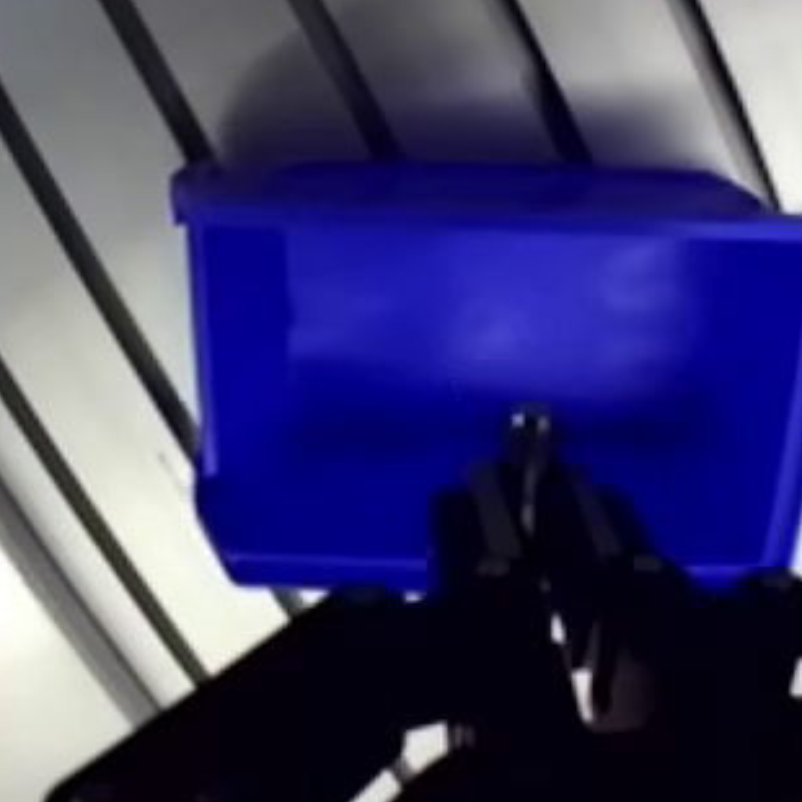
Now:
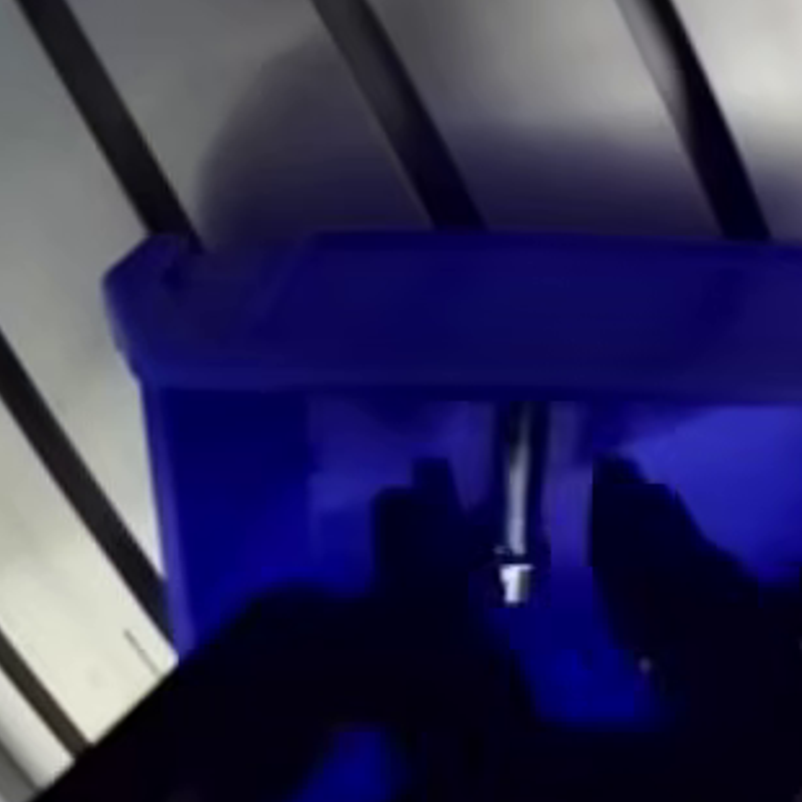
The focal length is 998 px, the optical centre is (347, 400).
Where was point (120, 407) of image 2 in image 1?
[162, 279]
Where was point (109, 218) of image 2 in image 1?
[159, 152]
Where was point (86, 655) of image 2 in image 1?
[123, 467]
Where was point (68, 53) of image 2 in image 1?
[135, 43]
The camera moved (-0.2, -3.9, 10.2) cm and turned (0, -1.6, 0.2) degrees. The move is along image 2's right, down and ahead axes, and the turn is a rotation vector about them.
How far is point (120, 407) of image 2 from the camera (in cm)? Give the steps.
In image 1: (162, 279)
Lens distortion: small
With the camera's turn undone = (162, 279) rotated by (0, 1.6, -0.2) degrees = (190, 280)
Shift in y = 280 - 407 = -127 px
Pixels from centre = 280 - 400 = -120 px
Depth = (focal length * move down - pixels from centre * move ahead) / shift = (998 * (-3.9) - (-120) * 10.2) / (-127) = (-3892.2 - (-1224)) / (-127) = -2668.2 / (-127) = 21.0 cm
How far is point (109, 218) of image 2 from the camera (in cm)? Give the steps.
In image 1: (159, 152)
Lens distortion: too large to triangulate
Depth ≈ 19.1 cm
